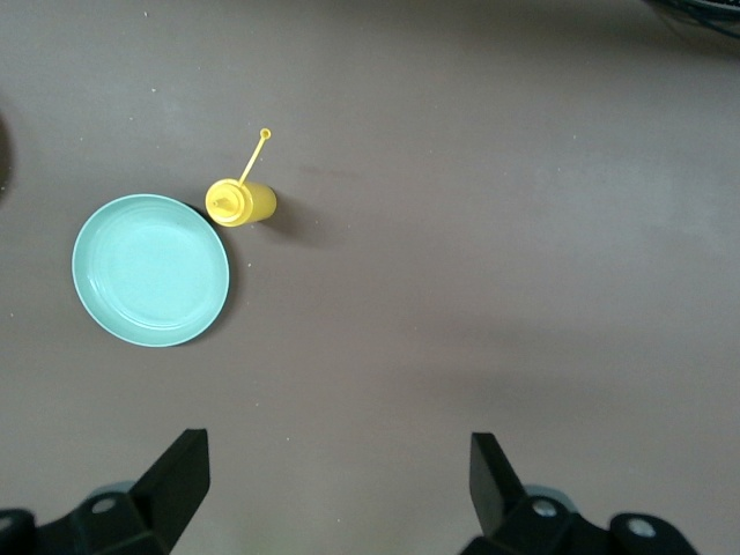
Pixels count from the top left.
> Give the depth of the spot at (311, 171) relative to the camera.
Maybe 0.580 m.
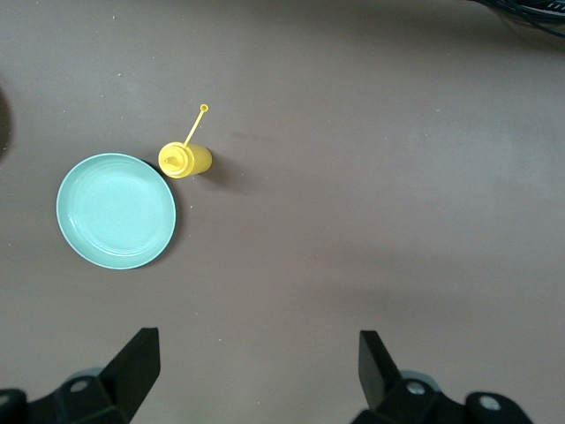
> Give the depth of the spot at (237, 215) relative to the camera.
Maybe 0.605 m.
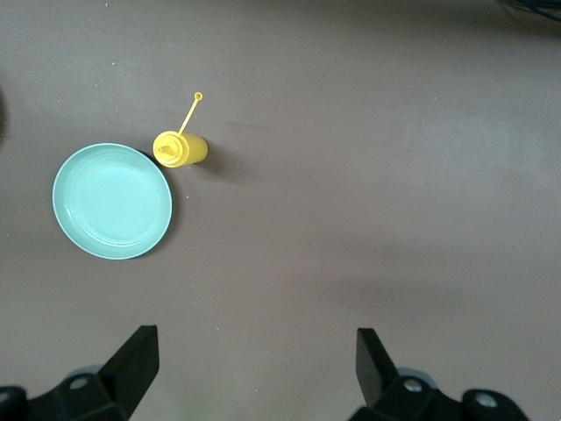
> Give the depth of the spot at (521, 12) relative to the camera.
Maybe 0.563 m.
